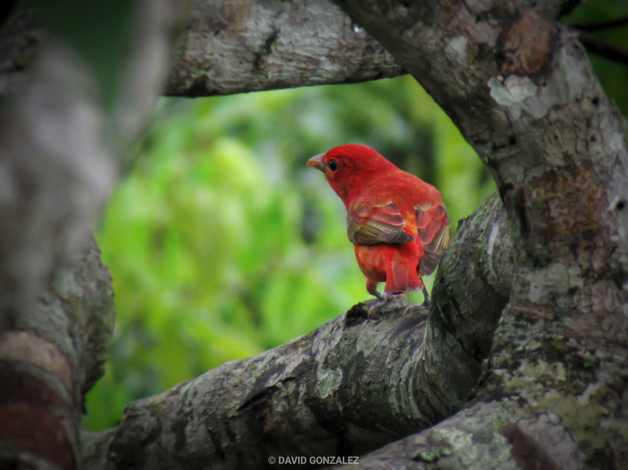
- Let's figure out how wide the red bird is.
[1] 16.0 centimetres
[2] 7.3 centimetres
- [2]
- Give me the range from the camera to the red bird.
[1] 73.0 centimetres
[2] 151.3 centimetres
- [1]
